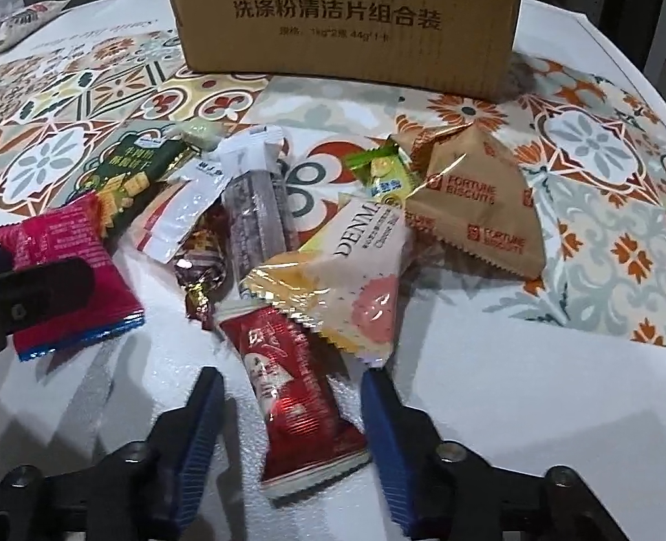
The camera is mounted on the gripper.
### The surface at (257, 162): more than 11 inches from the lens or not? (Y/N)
N.

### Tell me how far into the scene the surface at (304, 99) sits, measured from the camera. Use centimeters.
23.9 centimeters.

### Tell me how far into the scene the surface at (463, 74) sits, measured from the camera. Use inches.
8.9 inches.

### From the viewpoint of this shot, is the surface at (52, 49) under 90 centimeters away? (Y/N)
Y.

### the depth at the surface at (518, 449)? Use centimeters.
11.6 centimeters.

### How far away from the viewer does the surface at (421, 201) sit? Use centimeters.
13.8 centimeters.

